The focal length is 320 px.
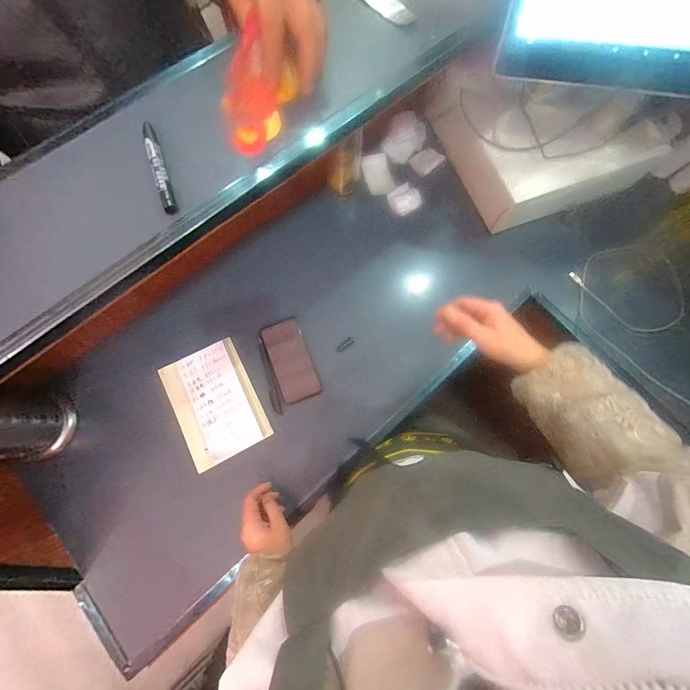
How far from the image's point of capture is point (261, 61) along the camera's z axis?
0.323 m

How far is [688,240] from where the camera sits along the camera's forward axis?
701 mm

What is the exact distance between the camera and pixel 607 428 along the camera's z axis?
33.2 cm

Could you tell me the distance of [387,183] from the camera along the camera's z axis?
2.253ft

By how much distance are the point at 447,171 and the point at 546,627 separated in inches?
28.77

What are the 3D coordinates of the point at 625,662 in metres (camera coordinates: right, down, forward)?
(0.102, 0.116, 0.116)

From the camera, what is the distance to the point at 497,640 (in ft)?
0.468

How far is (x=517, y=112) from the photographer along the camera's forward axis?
584mm

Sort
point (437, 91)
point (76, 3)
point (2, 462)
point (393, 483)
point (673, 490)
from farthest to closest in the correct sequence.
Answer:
1. point (437, 91)
2. point (2, 462)
3. point (76, 3)
4. point (393, 483)
5. point (673, 490)

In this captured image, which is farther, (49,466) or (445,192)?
(445,192)

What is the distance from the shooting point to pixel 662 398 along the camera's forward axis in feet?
1.947

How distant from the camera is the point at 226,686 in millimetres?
197

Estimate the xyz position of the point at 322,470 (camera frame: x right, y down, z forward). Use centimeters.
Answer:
(-3.9, 22.0, 55.7)

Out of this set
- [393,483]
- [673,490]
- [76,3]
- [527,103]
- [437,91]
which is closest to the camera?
[673,490]

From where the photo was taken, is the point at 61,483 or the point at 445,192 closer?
the point at 61,483

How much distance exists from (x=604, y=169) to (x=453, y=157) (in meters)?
0.284

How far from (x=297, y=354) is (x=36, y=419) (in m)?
0.420

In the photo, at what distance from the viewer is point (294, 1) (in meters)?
0.306

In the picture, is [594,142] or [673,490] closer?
[673,490]

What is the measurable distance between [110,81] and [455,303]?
1.656 ft

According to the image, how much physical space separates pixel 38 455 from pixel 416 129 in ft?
3.035

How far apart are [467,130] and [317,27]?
1.349 feet

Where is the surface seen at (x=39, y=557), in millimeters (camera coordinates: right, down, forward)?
(-462, 322, 482)
